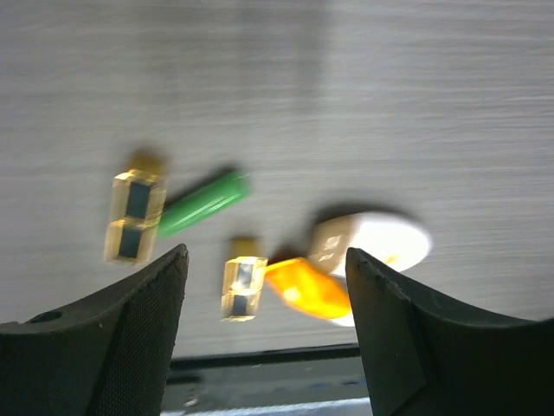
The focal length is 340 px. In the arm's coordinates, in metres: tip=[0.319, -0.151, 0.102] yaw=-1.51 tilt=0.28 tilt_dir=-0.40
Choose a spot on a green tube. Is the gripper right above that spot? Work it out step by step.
Green tube: at (229, 188)
Where the gripper would land: (254, 158)
Offset right in the image: about -0.018 m
Offset up in the image: about -0.012 m
Image right, in the arm's axes = (cos(yaw), sin(yaw)) = (cos(-1.51), sin(-1.51)) = (0.061, -0.998)
Image up, in the arm's axes = (-sin(yaw), cos(yaw)) = (0.998, 0.061)
Move = offset right * image right + offset up * image up = -0.018 * (0.061, -0.998) + (-0.012) * (0.998, 0.061) = (-0.013, 0.017) m
New position = tip + move = (0.319, -0.151) + (-0.013, 0.017) = (0.306, -0.134) m
Distance to move = sqrt((-0.013)^2 + 0.017^2) = 0.021 m
Lined up (within 0.02 m)? 0.021 >= 0.02, so no
